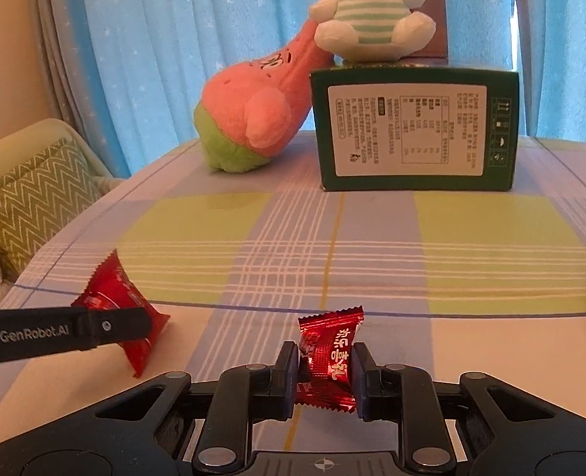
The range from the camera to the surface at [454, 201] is 0.332 metres.
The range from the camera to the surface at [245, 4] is 0.664 metres.
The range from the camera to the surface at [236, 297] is 0.262 metres.
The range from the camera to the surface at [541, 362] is 0.167 metres.
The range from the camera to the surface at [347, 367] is 0.128 metres.
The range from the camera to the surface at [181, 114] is 0.988 metres.
